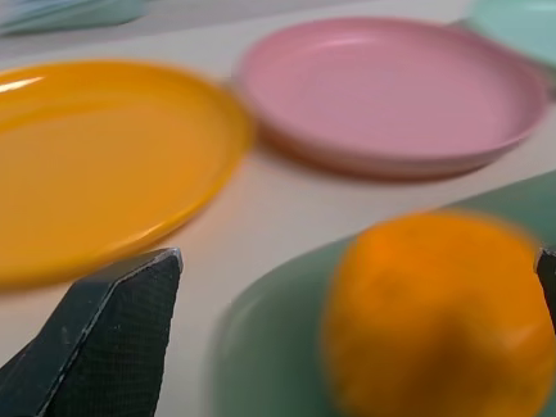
lens-to-spot at (469,295) distance (cm):
12.8
which farther the spot at (514,112) vs the spot at (421,31):
spot at (421,31)
range to the spot at (488,49) (cm):
35.8
viewer distance to the spot at (447,159) (cm):
26.0
camera depth of the spot at (505,262) (cm):
13.8
viewer distance to the spot at (474,84) (cm):
35.1
distance between the spot at (469,295) and the spot at (474,84) (cm):
26.5
